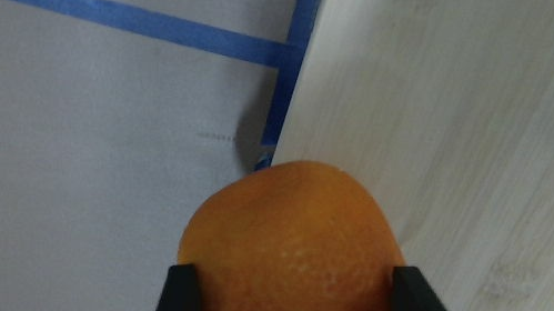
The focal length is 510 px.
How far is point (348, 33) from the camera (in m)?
0.172
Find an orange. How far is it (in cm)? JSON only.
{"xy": [294, 251], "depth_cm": 13.7}
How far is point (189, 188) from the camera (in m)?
0.211
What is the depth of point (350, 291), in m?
0.133
